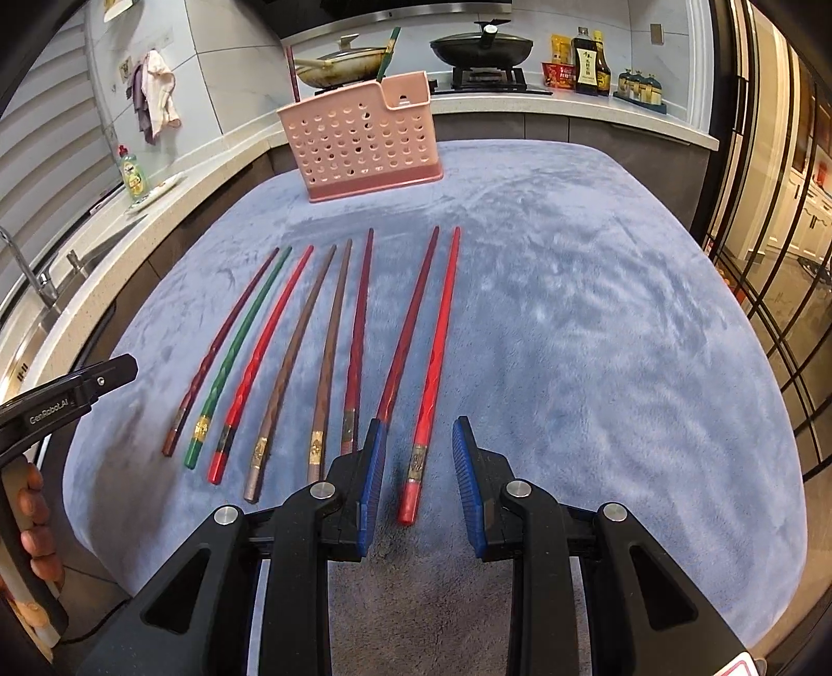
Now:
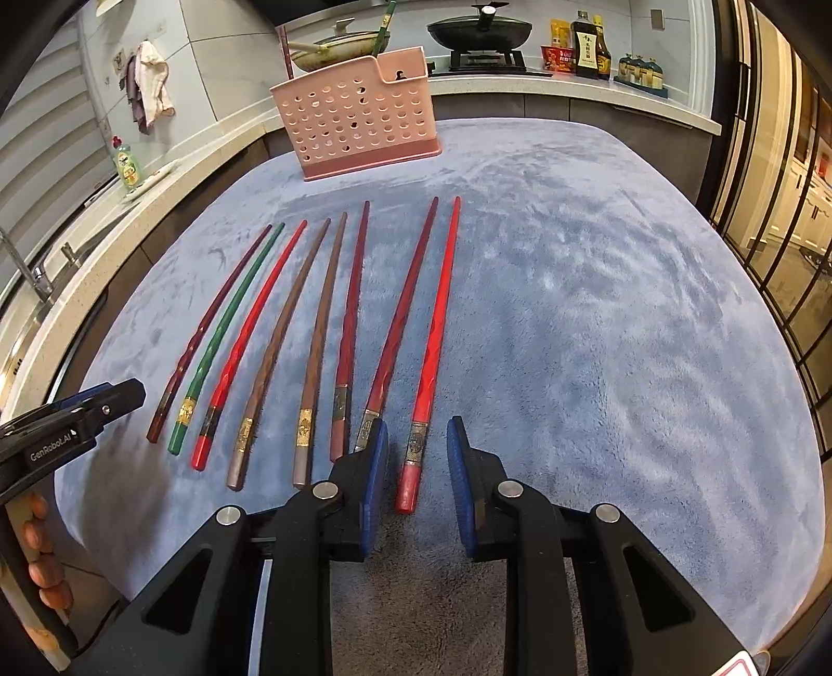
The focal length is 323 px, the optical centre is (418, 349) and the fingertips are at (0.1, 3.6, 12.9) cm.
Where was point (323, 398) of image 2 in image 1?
[333, 421]
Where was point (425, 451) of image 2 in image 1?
[424, 471]
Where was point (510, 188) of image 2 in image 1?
[508, 217]
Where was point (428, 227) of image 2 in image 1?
[429, 257]
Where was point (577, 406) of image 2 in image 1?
[561, 431]
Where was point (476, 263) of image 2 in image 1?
[473, 295]
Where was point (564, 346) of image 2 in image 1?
[552, 375]
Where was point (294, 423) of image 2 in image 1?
[306, 443]
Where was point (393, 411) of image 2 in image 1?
[396, 433]
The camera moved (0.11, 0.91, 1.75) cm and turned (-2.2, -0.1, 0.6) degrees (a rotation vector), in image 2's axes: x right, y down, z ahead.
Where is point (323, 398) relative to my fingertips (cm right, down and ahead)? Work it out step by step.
Same point in image 1: (333, 421)
Lens distortion: small
Corrected for the turn = (333, 421) rotated by (2.2, 0.1, -0.6) degrees = (335, 409)
Parallax in x = 335 - 323 = 12 px
Pixels from centre = 335 - 418 = -83 px
Depth = (focal length × move right - pixels from centre × move ahead) / parallax = (323 × 0.11 - (-83) × 1.75) / 12 = (35.53 - (-145.25)) / 12 = 180.78 / 12 = 15.1 cm
Right of the camera = (x - centre x) × depth / focal length = (323 - 418) × 15.1 / 323 = -4.4 cm
Down from the camera = (y - centre y) × depth / focal length = (398 - 349) × 15.1 / 323 = 2.3 cm
Offset = (right, down, depth) - fingertips = (-4.4, 2.3, 15.1) - (0.1, 3.6, 12.9) = (-4.5, -1.3, 2.2) cm
Between the fingers? no
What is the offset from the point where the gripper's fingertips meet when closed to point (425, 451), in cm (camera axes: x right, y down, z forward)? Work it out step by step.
Same point in image 1: (424, 471)
Lens distortion: small
Corrected for the turn = (424, 471) rotated by (2.2, 0.1, -0.6) degrees = (426, 457)
Parallax in y = 457 - 451 = 6 px, too small to triangulate
Estimated depth ≈ 13.4 cm
Right of the camera ≈ 0.3 cm
Down from the camera ≈ 4.4 cm
Offset = (right, down, depth) - fingertips = (0.3, 4.4, 13.4) - (0.1, 3.6, 12.9) = (0.2, 0.8, 0.5) cm
Between the fingers? yes
